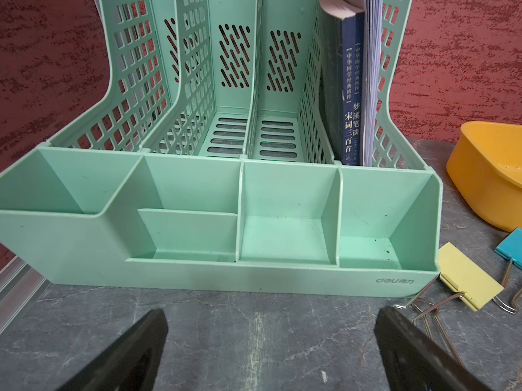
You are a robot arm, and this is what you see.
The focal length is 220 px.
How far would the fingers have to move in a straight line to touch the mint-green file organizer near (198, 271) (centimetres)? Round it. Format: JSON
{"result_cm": 10}
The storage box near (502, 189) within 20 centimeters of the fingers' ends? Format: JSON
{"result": false}
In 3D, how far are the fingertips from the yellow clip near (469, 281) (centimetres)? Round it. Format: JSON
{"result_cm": 21}
